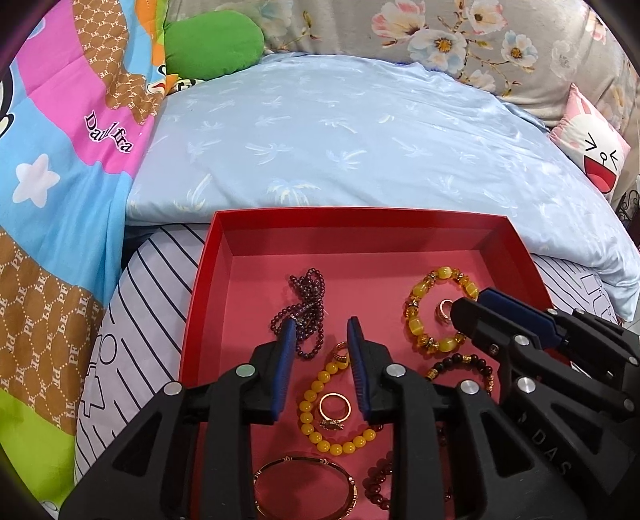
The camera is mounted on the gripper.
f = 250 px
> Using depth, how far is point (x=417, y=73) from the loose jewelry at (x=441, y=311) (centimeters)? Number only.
80.1
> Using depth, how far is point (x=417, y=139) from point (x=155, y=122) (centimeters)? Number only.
38.2
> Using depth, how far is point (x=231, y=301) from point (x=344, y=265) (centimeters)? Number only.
9.0
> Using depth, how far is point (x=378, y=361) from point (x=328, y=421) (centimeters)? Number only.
7.1
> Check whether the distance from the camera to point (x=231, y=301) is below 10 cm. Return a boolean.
false
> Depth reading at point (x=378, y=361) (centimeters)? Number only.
8.5
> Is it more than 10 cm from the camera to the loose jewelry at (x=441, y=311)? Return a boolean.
true
